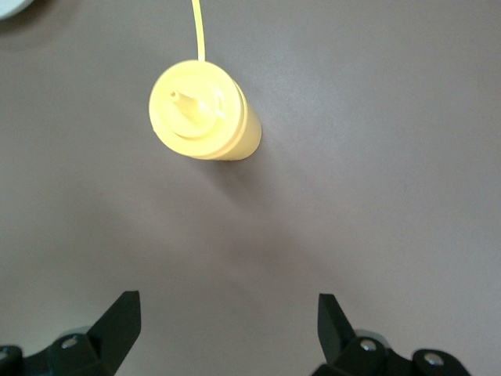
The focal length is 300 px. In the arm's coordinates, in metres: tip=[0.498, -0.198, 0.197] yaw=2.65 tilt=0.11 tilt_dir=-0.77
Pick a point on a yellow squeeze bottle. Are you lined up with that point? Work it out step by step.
Yellow squeeze bottle: at (202, 117)
Going straight down, the gripper lands at: (259, 224)
Offset right in the picture ≈ -0.022 m
Offset up in the picture ≈ 0.102 m
Picture right, in the arm's axes = (cos(yaw), sin(yaw)) = (cos(2.65), sin(2.65)) = (-0.882, 0.472)
Picture up, in the arm's axes = (-sin(yaw), cos(yaw)) = (-0.472, -0.882)
Move = offset right * picture right + offset up * picture up = -0.022 * (-0.882, 0.472) + 0.102 * (-0.472, -0.882) = (-0.029, -0.100) m
Goal = tip + move = (0.498, -0.198) + (-0.029, -0.100) = (0.469, -0.298) m
Length of the move = sqrt((-0.029)^2 + (-0.100)^2) = 0.104 m
Lined up (within 0.02 m)? 0.104 >= 0.02, so no
